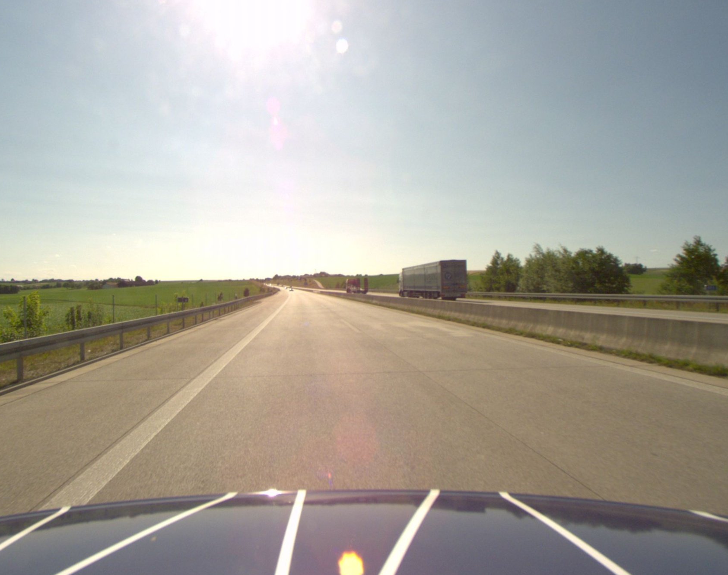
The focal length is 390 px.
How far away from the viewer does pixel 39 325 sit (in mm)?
14693

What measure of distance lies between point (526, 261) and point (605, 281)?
8986 mm

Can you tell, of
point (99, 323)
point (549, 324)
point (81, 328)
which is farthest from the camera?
point (99, 323)

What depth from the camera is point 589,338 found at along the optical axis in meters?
10.1

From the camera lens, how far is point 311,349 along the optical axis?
35.2ft

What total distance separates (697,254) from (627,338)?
24821 millimetres

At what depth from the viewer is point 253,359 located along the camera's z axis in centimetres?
919

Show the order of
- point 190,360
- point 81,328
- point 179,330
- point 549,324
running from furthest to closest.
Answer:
point 81,328 > point 179,330 > point 549,324 > point 190,360

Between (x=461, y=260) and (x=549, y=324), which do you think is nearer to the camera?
(x=549, y=324)

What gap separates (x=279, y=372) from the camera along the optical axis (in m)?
7.70

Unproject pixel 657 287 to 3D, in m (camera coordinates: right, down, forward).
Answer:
(18.44, 0.03, 28.73)

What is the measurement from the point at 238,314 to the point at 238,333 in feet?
38.1

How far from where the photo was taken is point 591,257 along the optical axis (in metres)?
37.2

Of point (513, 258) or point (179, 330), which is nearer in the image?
point (179, 330)

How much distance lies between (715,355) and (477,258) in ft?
102

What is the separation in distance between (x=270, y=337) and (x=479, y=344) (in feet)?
22.1

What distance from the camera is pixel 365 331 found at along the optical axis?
48.5 ft

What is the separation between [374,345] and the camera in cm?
1135

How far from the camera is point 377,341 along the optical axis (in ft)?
40.1

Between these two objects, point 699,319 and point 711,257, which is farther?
point 711,257

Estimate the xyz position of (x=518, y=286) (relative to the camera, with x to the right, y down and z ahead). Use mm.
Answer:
(16571, -32, 47011)

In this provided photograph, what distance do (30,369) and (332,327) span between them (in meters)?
10.5

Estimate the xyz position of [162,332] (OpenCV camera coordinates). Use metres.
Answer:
(-8.46, 1.89, 15.27)
